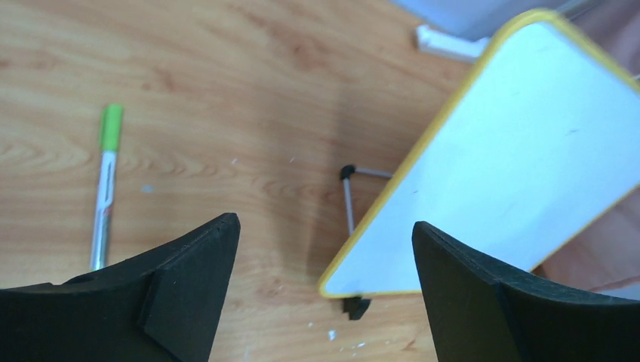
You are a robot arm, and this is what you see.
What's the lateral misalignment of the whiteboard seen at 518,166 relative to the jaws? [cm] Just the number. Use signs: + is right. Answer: 15.9
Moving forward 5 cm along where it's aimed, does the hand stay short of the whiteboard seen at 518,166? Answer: yes
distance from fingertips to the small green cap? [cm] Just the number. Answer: 22.9
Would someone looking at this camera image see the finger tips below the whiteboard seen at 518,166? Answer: yes
